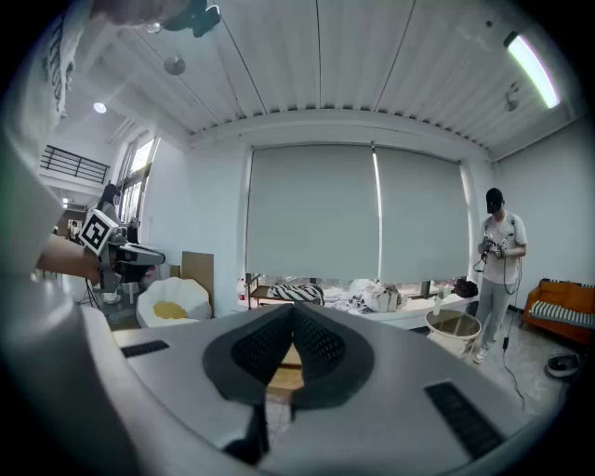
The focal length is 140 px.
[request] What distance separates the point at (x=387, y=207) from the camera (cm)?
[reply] 155.5 cm
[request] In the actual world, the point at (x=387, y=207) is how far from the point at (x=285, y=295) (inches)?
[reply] 61.2 in
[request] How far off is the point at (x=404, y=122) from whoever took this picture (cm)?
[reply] 126.4 cm
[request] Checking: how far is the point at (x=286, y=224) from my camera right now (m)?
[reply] 1.739 m
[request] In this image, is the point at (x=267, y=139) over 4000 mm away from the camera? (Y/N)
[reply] N
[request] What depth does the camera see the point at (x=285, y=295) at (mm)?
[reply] 1197 mm
